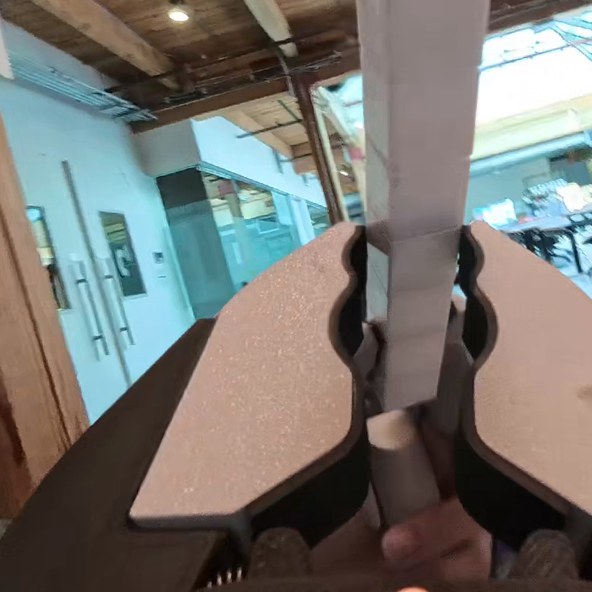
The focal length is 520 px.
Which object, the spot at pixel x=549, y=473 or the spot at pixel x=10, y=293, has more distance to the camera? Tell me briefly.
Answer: The spot at pixel x=10, y=293, it's more distant.
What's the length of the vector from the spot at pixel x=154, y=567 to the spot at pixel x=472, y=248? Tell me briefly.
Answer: Around 0.083m.
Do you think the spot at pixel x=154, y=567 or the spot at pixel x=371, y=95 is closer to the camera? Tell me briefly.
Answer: Looks like the spot at pixel x=154, y=567.
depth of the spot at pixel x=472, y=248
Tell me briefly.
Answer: Roughly 0.112m.
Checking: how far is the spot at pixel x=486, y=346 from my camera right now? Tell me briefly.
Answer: 0.086m.
